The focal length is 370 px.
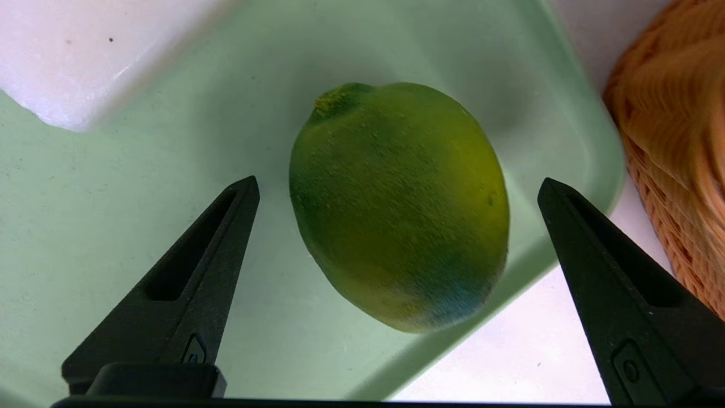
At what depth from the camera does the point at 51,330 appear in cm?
14.5

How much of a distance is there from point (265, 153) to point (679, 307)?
0.406ft

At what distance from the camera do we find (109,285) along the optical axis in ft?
0.469

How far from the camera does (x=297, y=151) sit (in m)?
0.101

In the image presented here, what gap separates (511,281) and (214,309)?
0.136 metres

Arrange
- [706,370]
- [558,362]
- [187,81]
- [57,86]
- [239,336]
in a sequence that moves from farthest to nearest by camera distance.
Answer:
[558,362] → [239,336] → [187,81] → [57,86] → [706,370]

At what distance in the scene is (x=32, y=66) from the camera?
9.1cm

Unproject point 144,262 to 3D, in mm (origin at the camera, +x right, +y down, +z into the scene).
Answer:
(-86, 21, 142)

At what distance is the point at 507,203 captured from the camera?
99 mm

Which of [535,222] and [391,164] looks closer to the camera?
[391,164]

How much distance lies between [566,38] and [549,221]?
0.071 metres

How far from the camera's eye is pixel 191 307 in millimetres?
73

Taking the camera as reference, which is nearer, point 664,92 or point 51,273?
point 664,92

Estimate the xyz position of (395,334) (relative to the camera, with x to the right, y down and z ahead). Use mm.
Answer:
(14, 61, 176)

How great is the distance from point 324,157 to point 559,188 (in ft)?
0.231

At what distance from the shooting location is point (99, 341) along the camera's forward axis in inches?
2.50

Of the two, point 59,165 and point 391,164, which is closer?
point 391,164

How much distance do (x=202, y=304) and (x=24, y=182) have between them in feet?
0.323

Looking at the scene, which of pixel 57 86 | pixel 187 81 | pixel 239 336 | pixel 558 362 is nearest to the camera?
pixel 57 86

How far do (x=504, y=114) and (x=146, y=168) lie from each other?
13.6 centimetres

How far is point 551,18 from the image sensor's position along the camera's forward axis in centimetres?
13.1

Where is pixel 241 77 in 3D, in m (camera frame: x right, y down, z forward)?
(-0.042, -0.044, 0.125)

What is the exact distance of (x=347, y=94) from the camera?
9.7cm
